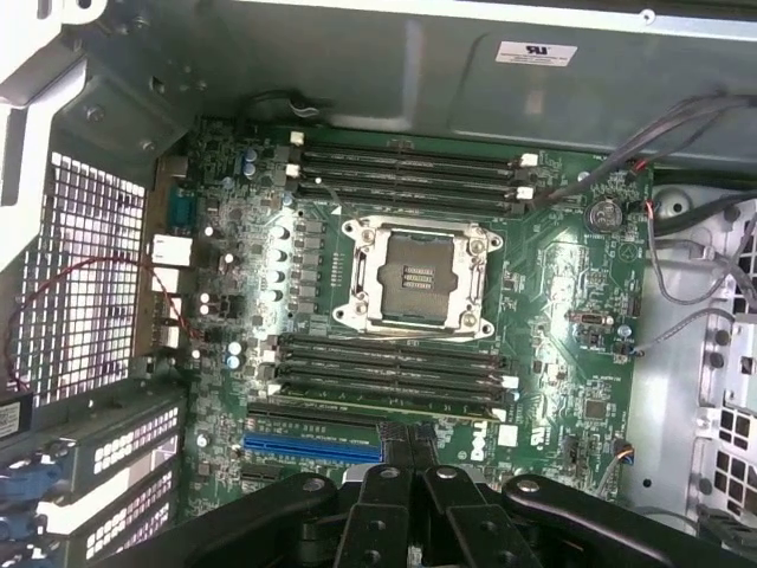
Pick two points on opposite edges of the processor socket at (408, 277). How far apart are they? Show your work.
Actual size ≈ 8.2 cm
Edge pixels: (353, 272), (482, 284)
Size in pixels = sqrt((482 - 353)^2 + (284 - 272)^2) = 130 px
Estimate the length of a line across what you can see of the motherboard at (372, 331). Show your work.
Actual size ≈ 28.1 cm
Edge pixels: (187, 317), (630, 351)
Size in pixels = sqrt((630 - 187)^2 + (351 - 317)^2) = 444 px
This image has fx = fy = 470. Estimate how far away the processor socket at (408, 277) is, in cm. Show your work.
Depth = focal length * actual size / size in pixels = 470 * 8.2 / 130 = 29.6 cm
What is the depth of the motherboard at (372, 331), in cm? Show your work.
Depth = focal length * actual size / size in pixels = 470 * 28.1 / 444 = 29.7 cm
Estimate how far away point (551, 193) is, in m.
0.27
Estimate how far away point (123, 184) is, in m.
0.25
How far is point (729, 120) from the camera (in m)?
0.23
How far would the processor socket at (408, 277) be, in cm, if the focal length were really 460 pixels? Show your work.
Depth = focal length * actual size / size in pixels = 460 * 8.2 / 130 = 29.0 cm
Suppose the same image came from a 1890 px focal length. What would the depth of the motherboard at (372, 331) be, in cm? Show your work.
Depth = focal length * actual size / size in pixels = 1890 * 28.1 / 444 = 119.6 cm
